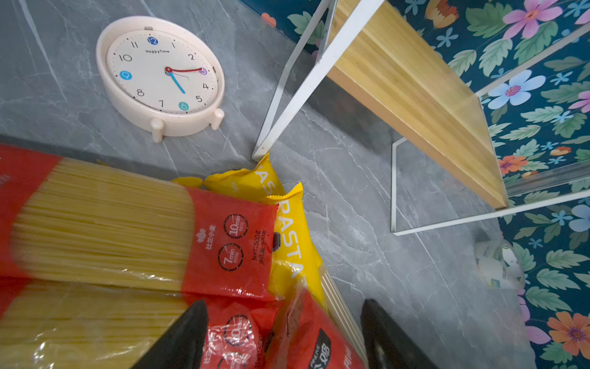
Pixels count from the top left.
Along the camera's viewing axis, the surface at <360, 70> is 19.6cm out.
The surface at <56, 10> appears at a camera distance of 23.0cm.
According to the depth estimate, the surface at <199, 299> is 16.4cm from the camera.
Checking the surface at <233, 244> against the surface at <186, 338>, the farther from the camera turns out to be the surface at <233, 244>.
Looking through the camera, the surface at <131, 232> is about 16.0cm away.
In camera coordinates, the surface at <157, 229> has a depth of 16.7cm.
